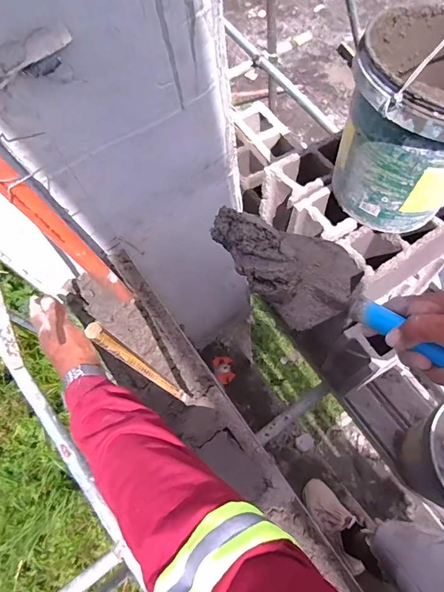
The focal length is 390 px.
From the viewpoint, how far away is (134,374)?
0.607m

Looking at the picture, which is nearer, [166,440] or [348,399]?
[166,440]

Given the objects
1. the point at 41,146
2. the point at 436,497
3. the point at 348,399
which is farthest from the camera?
the point at 348,399

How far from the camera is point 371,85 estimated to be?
647mm

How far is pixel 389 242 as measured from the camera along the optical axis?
2.938 ft

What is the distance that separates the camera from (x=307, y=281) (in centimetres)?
46.3

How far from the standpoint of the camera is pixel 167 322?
0.630 metres

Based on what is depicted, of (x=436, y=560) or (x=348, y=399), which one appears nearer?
(x=436, y=560)

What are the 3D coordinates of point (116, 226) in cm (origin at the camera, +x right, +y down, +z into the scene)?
(-17.8, -11.8, 68.3)

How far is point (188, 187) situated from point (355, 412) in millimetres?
999

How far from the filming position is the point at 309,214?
3.008 feet

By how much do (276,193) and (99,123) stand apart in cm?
58.9

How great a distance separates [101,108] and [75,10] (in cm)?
11.2

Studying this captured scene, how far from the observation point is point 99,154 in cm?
55.8

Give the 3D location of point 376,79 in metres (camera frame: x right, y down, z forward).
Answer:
(0.255, -0.357, 0.633)

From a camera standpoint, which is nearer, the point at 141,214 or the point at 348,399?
the point at 141,214

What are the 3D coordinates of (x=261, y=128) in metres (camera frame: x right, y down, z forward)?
(0.141, -0.588, 1.376)

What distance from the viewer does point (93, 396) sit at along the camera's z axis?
1.446ft

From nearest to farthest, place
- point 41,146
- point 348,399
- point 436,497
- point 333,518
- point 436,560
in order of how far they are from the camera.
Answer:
point 41,146 < point 436,560 < point 436,497 < point 333,518 < point 348,399

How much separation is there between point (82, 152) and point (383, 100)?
483mm

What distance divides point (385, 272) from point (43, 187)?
66.4 centimetres

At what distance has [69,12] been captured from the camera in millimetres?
403

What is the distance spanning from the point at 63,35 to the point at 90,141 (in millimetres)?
135
